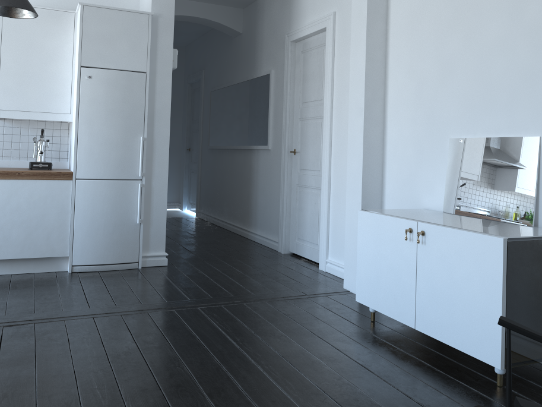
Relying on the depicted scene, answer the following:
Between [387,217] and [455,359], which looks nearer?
[455,359]

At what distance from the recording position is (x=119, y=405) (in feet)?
7.69

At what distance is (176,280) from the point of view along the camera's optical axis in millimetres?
4514

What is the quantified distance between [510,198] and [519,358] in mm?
6411

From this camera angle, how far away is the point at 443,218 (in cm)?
414

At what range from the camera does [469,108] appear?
11.1 ft

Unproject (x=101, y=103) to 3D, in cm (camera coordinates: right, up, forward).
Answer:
(-151, 89, 458)

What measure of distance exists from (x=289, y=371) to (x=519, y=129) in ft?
6.18

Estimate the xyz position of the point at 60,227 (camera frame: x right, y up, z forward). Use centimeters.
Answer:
(-182, -21, 459)

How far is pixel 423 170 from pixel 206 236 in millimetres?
3721

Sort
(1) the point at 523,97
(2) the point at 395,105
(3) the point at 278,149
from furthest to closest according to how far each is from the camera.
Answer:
1. (3) the point at 278,149
2. (2) the point at 395,105
3. (1) the point at 523,97

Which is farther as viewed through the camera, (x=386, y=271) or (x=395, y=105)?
(x=395, y=105)

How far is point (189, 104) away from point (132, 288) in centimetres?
586

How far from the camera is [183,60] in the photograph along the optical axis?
32.0 feet

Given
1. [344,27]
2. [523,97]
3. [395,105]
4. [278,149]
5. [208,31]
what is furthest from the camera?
[208,31]

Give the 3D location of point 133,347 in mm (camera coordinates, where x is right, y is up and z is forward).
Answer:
(-759, -786, 2995)

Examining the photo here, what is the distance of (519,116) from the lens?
3032 millimetres

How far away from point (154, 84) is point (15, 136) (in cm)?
143

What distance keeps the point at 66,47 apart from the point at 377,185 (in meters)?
3.09

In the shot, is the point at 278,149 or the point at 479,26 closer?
the point at 479,26

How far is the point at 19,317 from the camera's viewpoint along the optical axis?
3.41 m

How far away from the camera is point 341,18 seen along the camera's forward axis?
474 cm

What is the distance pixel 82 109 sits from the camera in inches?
179
